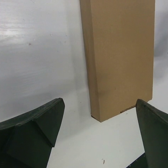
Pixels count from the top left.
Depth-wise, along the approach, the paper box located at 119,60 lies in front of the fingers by 8 cm.
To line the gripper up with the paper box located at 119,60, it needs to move 3 cm right.
